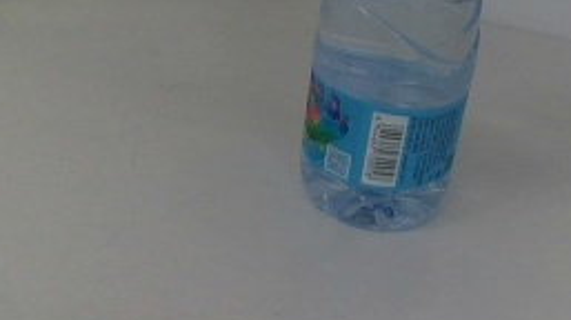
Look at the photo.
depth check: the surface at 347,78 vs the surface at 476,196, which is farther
the surface at 476,196
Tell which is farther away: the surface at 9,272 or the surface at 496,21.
the surface at 496,21
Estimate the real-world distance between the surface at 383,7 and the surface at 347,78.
Somewhere around 32 mm.
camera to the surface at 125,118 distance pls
It's roughly 472 mm from the lens.
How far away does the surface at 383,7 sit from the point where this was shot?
374 mm from the camera.
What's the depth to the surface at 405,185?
Looks like 409 mm.
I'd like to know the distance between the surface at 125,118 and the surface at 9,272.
Around 122 mm.
